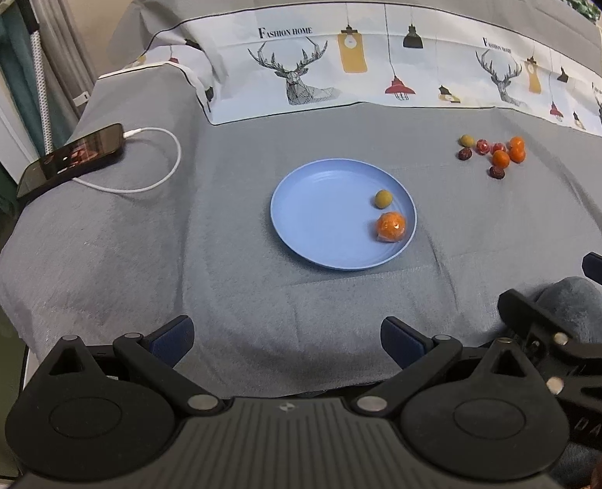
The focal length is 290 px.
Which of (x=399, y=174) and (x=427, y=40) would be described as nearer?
(x=399, y=174)

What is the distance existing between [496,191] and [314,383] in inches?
17.11

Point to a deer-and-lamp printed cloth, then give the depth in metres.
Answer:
[375, 69], 0.599 metres

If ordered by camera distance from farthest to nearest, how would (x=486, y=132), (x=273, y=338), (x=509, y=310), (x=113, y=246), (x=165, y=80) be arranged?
(x=486, y=132) → (x=165, y=80) → (x=273, y=338) → (x=113, y=246) → (x=509, y=310)

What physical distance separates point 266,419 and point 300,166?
404mm

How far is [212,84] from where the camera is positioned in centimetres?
56.1

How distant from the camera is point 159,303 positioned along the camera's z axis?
27.7 centimetres

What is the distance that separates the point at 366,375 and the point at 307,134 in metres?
0.426

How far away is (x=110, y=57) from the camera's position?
20.94 inches

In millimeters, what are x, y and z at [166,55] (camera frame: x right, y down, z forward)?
(-287, -414, 473)

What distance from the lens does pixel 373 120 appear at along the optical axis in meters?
0.540

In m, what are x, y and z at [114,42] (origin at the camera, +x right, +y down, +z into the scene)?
(-0.493, -0.550, 0.503)

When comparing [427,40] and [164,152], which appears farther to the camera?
[427,40]

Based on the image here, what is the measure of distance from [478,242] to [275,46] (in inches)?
23.68

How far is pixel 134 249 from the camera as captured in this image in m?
0.266

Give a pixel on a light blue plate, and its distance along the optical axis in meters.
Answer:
(317, 215), 0.400 meters

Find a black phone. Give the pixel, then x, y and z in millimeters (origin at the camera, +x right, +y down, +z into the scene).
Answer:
(72,159), at (-273, -104, 253)

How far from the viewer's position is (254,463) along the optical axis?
4.1cm

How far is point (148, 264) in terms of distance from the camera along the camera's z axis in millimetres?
280

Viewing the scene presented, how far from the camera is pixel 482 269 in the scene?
1.106 feet

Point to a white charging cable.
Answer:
(162, 181)

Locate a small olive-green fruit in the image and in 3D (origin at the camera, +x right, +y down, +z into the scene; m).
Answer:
[384,199], at (0.119, -0.065, 0.395)
